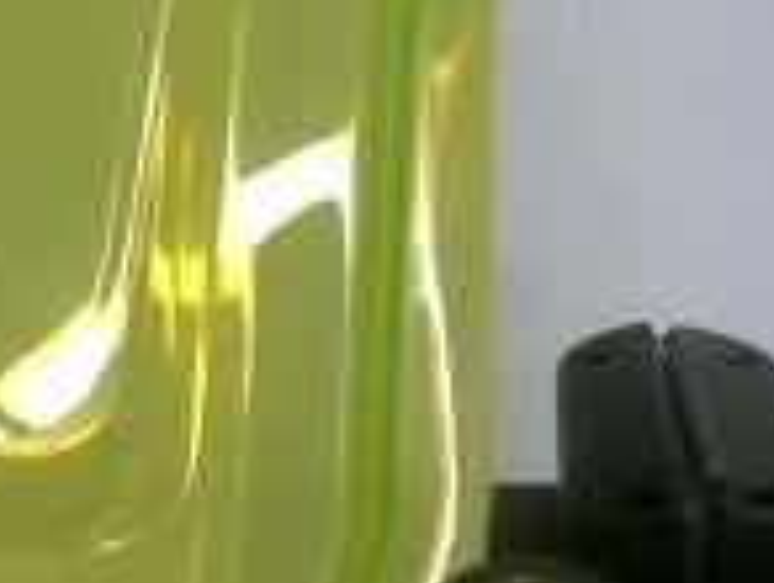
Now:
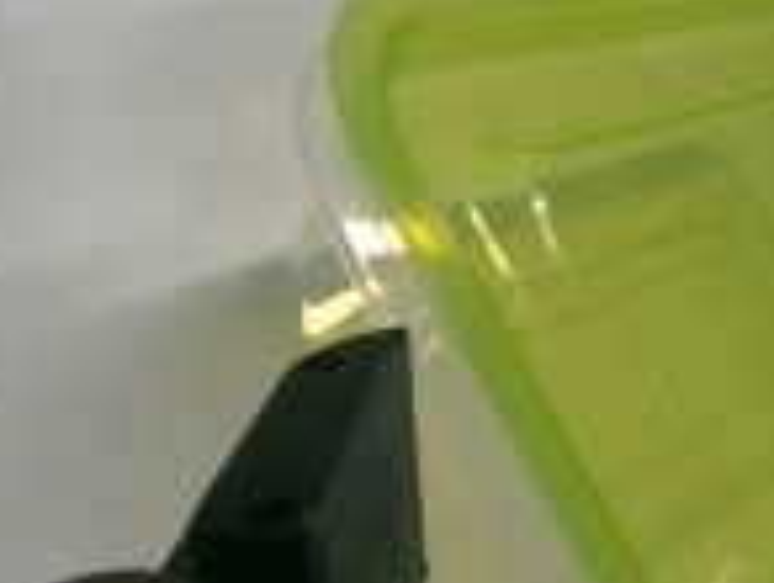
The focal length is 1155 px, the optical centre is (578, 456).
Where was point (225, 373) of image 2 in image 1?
out of view
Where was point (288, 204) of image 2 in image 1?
out of view
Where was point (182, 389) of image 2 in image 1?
out of view
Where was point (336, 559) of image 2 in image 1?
on the gripper
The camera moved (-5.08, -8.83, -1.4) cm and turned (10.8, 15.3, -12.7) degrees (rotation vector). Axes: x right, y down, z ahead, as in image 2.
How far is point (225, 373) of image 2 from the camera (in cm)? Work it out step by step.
In image 1: out of view, so can't triangulate
Estimated depth ~ 15.8 cm
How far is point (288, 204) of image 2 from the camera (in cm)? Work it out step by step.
In image 1: out of view, so can't triangulate
Estimated depth ~ 17.6 cm
